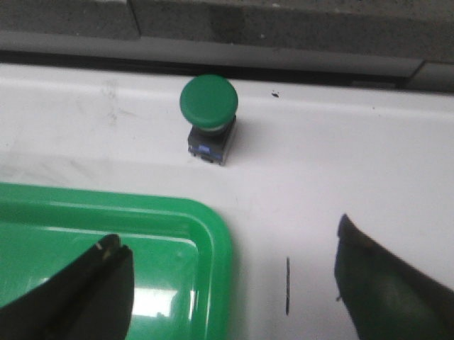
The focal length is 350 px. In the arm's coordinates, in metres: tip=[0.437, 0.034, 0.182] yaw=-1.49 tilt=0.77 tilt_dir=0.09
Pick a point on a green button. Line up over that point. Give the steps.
Green button: pixel (208, 99)
Going straight down, the gripper lands at: (235, 287)
Offset right in the image ≈ -0.014 m
Offset up in the image ≈ 0.111 m
Image right, in the arm's axes = (cos(yaw), sin(yaw)) = (cos(-1.49), sin(-1.49)) = (0.081, -0.997)
Image up, in the arm's axes = (-sin(yaw), cos(yaw)) = (0.997, 0.081)
Move = offset right × image right + offset up × image up = -0.014 × (0.081, -0.997) + 0.111 × (0.997, 0.081) = (0.110, 0.023) m
New position = tip + move = (0.437, 0.034) + (0.110, 0.023) = (0.547, 0.057) m
Distance to move = √(0.110² + 0.023²) = 0.112 m
Lined up already (within 0.02 m)? 0.112 ≥ 0.02, so no
